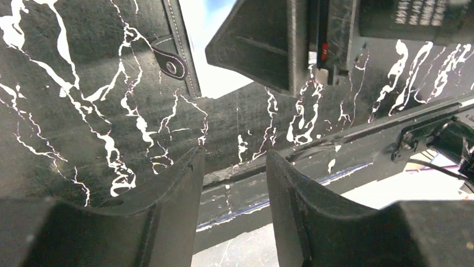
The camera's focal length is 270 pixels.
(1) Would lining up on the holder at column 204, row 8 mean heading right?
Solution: no
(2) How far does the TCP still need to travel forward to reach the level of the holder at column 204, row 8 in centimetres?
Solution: Estimated 11.8 centimetres.
